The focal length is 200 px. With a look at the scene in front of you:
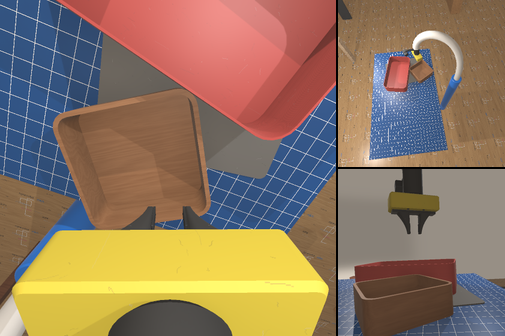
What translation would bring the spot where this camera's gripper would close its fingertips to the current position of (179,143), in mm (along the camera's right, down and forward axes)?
(15, -66, 141)

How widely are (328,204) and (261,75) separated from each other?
152.9 centimetres

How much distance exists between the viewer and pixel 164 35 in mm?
240

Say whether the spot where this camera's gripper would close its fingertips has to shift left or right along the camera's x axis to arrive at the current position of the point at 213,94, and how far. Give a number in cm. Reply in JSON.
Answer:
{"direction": "right", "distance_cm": 5.8}

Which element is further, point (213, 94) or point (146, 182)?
point (146, 182)

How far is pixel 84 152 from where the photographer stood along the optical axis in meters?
0.285

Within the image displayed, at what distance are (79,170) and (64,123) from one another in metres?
0.059

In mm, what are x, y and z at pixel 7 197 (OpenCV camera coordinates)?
(-1122, 203, 1429)

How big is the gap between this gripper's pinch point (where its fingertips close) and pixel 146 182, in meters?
0.170

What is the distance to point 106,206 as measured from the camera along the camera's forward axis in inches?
12.53

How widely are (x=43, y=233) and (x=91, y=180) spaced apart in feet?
5.187

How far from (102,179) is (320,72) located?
0.300 meters

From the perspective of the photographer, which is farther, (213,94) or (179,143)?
(179,143)

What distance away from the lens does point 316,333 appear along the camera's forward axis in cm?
190.7

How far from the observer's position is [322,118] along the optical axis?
27.6cm

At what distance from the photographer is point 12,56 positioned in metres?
0.258

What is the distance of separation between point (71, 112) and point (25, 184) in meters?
1.455

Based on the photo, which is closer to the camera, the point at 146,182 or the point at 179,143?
the point at 179,143

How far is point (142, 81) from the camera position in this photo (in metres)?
0.263

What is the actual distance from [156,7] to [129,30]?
0.039 meters

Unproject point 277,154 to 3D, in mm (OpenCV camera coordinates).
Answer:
(159, -20, 297)

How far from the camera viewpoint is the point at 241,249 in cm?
8.0

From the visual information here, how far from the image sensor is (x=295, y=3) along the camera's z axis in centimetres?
22.5

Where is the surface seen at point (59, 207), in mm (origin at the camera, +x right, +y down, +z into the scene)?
(-769, 283, 1452)
